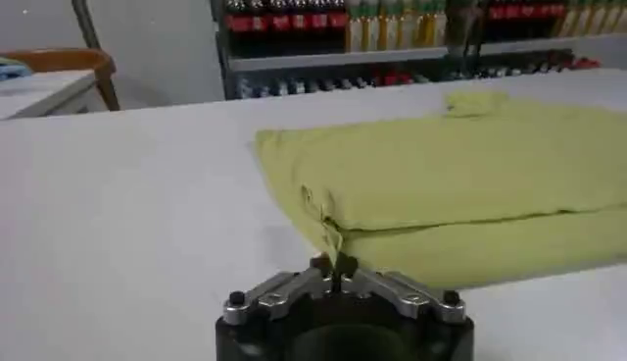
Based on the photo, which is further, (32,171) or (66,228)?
(32,171)

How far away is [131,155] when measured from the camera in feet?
1.16

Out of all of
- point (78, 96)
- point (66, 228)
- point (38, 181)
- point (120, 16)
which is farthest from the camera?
point (120, 16)

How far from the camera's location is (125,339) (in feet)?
0.58

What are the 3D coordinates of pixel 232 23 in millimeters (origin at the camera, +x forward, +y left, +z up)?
(1145, 292, 574)

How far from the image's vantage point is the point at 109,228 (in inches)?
10.07

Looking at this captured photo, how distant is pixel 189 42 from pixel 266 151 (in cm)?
157.9

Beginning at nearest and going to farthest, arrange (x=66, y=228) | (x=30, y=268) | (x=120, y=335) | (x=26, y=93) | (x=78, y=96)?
(x=120, y=335)
(x=30, y=268)
(x=66, y=228)
(x=26, y=93)
(x=78, y=96)

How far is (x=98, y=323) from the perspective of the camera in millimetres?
186

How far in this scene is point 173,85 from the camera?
68.99 inches

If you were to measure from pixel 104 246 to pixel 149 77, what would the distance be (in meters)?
1.75

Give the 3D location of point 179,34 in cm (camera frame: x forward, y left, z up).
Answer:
(162.0, 68.1, 75.5)

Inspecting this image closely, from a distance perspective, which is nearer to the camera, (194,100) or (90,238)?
(90,238)

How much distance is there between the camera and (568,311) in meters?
0.19

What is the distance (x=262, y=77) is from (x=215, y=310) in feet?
4.04

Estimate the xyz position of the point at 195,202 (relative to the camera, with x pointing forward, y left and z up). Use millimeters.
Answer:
(281, 104, -16)

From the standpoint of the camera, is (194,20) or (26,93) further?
(194,20)

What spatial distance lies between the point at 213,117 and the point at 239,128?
0.188 feet

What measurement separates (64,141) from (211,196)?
0.807 ft

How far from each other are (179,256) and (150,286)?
28 millimetres

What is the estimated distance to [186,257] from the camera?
0.23 meters

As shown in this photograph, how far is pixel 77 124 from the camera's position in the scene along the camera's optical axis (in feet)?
1.43

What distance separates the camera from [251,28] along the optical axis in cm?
116.1
